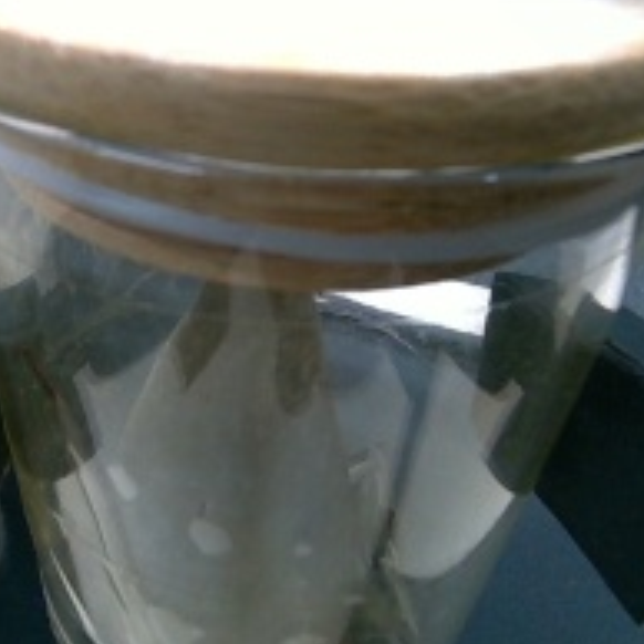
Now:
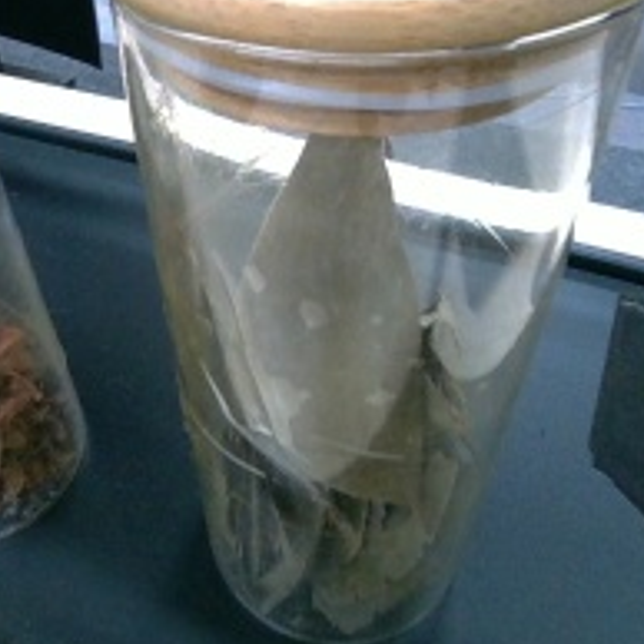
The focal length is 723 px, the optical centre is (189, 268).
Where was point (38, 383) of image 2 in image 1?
out of view
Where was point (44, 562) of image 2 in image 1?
out of view
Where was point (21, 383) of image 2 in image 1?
out of view
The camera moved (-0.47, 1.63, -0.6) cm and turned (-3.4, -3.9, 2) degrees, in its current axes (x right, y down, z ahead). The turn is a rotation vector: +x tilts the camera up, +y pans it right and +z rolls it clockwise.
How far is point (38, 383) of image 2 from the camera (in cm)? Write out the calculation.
Match in image 1: out of view, so can't triangulate
Depth by eye ≈ 18.3 cm
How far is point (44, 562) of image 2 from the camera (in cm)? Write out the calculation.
Match in image 1: out of view, so can't triangulate
Depth by eye ≈ 19.4 cm
